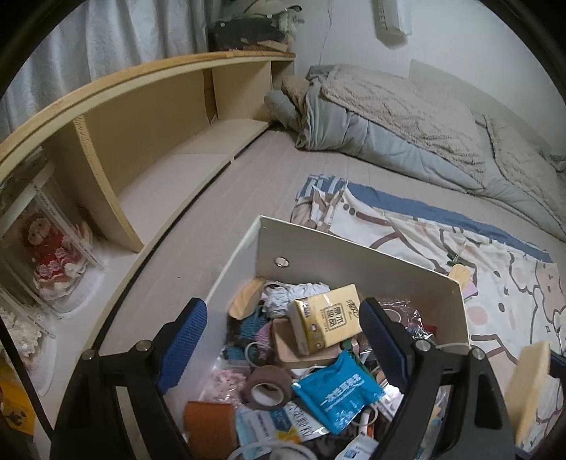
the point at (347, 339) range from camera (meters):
0.205
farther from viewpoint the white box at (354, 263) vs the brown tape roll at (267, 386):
white box
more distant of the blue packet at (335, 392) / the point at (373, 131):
point at (373, 131)
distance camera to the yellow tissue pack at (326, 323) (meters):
0.191
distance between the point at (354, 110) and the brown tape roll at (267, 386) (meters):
0.695
